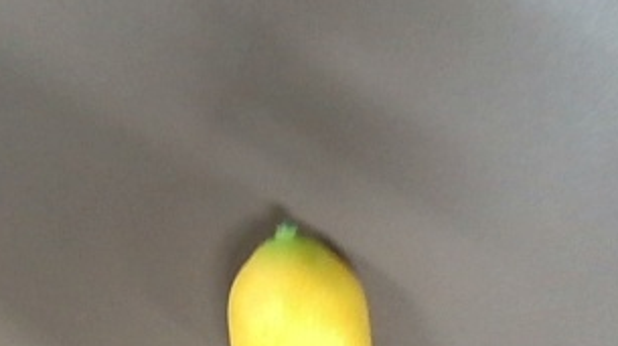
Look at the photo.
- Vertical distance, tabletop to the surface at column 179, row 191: 0 millimetres
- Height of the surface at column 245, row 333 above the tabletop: 52 millimetres
